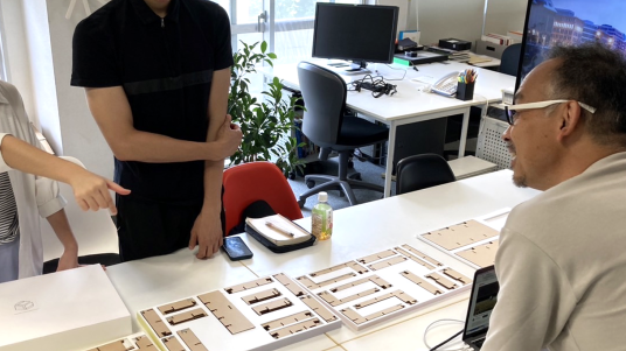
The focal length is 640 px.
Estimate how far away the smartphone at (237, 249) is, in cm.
202.1
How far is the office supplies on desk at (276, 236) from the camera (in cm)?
209.0
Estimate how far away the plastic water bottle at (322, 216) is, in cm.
210.9
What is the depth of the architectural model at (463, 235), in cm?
214.1
